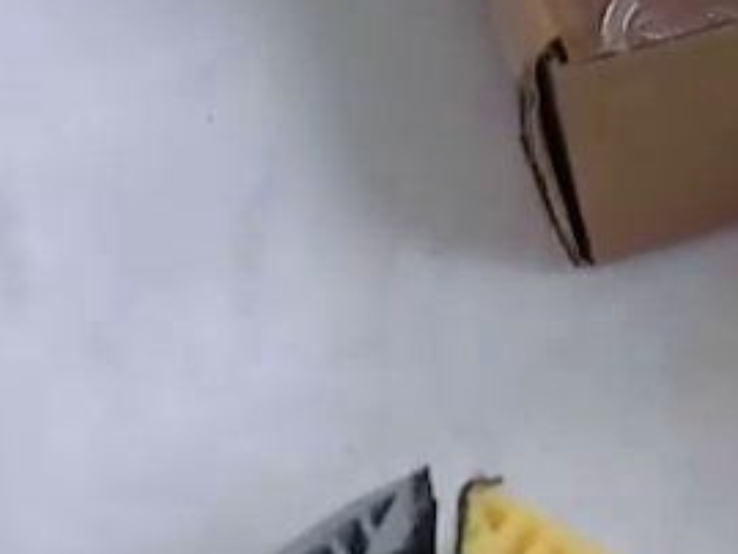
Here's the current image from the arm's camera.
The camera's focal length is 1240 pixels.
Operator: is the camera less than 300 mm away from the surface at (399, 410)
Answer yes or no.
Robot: Yes.
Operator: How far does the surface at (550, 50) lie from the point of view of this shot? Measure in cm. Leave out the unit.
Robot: 15
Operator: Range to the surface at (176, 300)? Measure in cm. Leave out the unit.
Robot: 21
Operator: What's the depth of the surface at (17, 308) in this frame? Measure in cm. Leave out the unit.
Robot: 21
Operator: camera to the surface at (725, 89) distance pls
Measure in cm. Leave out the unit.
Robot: 15
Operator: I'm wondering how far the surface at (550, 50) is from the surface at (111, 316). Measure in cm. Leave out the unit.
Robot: 9
